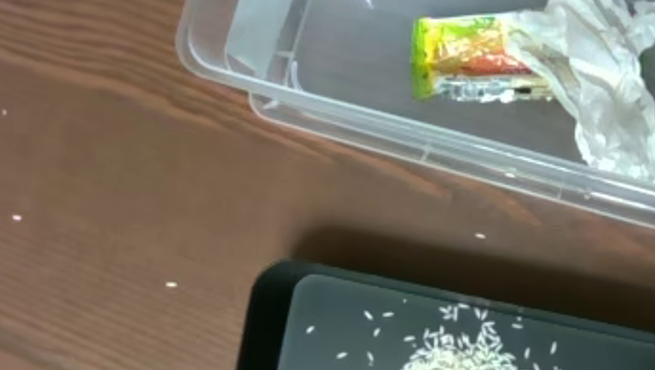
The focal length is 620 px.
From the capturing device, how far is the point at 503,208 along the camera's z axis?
0.363 m

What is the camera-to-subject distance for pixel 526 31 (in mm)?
318

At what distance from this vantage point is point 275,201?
0.411 meters

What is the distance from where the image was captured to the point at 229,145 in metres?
0.426

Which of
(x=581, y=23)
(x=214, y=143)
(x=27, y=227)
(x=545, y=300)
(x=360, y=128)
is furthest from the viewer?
(x=27, y=227)

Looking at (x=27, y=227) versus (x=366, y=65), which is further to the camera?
(x=27, y=227)

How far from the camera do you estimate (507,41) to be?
335mm

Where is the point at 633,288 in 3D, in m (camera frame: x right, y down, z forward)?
(0.176, 0.060, 0.334)

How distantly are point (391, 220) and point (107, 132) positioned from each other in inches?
8.38

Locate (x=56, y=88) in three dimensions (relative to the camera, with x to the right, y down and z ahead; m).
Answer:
(-0.192, -0.069, 0.475)

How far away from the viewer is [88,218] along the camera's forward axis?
45.3 cm

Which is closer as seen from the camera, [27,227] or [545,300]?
[545,300]

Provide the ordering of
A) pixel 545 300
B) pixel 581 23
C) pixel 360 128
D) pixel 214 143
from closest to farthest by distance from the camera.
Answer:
1. pixel 581 23
2. pixel 545 300
3. pixel 360 128
4. pixel 214 143

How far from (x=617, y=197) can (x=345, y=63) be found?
188 millimetres

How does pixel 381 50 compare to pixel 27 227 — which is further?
pixel 27 227

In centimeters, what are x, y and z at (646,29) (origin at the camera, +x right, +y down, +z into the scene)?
(17.6, -8.6, 32.2)

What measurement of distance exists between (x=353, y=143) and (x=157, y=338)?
0.184m

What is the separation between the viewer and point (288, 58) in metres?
0.411

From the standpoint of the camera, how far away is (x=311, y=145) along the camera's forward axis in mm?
407

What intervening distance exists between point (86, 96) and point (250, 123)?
0.128 m

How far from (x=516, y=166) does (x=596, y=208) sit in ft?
0.176

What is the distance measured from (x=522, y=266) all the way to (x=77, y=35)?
1.156ft

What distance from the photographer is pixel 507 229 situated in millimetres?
361
